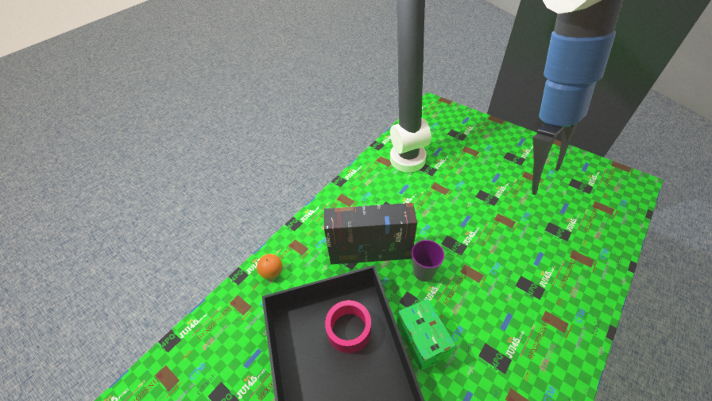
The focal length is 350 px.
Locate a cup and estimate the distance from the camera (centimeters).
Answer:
(427, 258), 88.0 centimeters

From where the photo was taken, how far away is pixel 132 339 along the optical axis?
1636 millimetres

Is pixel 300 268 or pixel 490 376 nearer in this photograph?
pixel 490 376

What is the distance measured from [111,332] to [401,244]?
1577 millimetres

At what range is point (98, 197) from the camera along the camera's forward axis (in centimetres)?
221.1

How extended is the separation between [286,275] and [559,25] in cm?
74.2

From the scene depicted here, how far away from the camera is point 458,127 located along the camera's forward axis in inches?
48.53

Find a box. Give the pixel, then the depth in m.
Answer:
[425, 334], 0.713 m

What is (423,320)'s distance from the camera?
28.82 inches

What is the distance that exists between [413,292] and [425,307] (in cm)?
10.1

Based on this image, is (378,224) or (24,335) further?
(24,335)

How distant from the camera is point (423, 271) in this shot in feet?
2.679

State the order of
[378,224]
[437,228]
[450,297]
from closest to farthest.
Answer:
1. [378,224]
2. [450,297]
3. [437,228]

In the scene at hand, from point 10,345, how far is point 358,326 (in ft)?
6.069

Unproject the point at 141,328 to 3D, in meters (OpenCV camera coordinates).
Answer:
(-1.010, 0.603, 1.666)

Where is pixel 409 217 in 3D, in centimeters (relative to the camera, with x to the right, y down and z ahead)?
(12.1, 3.8, 79.7)

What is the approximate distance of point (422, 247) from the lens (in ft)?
2.802

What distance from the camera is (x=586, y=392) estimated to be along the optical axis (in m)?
0.701

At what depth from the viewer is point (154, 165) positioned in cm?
237.7
